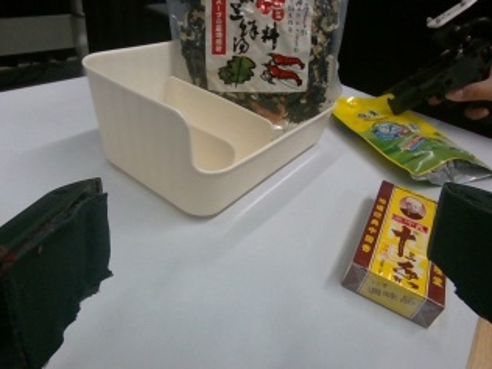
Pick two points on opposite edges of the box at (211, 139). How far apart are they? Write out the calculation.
Physical size ≈ 16.8 cm
Opposite edges: (91, 90), (278, 167)
Size in pixels = √((278 − 91)² + (167 − 90)²) = 202 px
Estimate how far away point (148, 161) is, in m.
0.257
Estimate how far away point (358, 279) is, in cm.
22.2
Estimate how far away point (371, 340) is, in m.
0.203
